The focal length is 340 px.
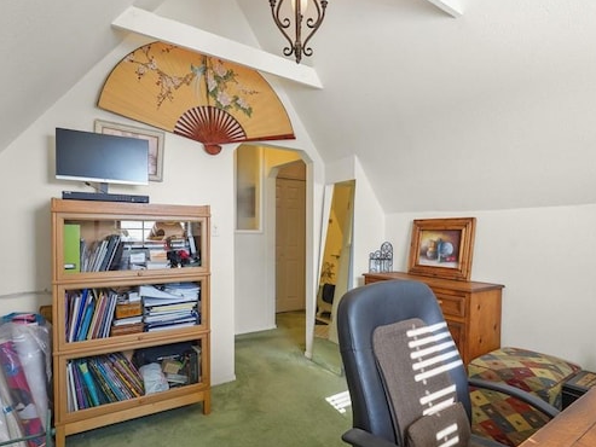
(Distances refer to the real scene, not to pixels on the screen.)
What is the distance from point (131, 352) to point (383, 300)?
1948 mm

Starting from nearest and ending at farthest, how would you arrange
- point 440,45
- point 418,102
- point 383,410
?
point 383,410 → point 440,45 → point 418,102

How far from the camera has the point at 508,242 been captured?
221cm

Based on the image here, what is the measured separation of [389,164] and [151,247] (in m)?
1.91

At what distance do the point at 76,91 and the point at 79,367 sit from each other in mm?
1791

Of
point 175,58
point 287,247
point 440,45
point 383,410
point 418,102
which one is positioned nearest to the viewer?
point 383,410

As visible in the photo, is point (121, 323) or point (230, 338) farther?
point (230, 338)

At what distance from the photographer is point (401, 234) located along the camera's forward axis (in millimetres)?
3014

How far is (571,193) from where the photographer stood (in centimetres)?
186

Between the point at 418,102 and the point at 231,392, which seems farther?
the point at 231,392

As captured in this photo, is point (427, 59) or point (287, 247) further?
point (287, 247)

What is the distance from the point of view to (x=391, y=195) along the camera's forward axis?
9.81ft

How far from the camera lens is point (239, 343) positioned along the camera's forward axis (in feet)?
12.5

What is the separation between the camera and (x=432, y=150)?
93.3 inches

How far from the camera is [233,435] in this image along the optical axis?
7.06 feet

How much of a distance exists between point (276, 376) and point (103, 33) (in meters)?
2.78

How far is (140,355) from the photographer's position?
240cm

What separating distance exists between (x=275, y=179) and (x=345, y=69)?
7.15 feet

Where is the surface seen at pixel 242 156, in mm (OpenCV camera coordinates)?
(-692, -853, 4369)

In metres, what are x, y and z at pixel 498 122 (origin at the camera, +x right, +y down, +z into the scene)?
(1.16, -0.58, 1.90)

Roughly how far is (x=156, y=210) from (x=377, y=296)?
1.61 metres

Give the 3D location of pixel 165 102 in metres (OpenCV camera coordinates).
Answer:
(-0.98, -0.91, 2.60)

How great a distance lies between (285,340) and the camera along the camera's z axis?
3937 millimetres
